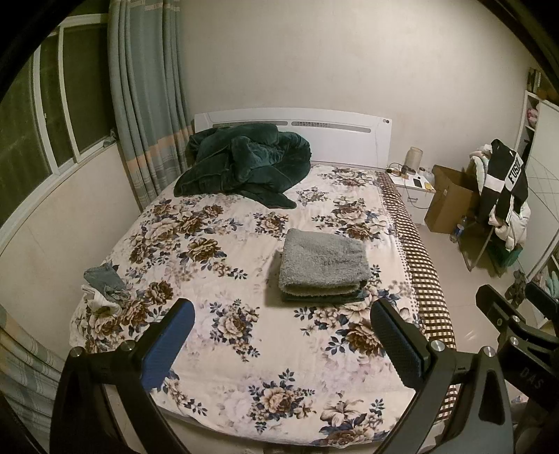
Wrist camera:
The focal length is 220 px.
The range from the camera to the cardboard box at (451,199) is one hundred sixty-six centimetres.
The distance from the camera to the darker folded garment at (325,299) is seventy-five centimetres.
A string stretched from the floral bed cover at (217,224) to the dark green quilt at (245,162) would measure forty-nine centimetres.
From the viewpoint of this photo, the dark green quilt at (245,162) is one hundred thirty-four centimetres away.
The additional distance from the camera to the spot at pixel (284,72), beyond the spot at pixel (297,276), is eighty-one centimetres.
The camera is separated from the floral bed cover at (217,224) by one hundred thirteen centimetres.
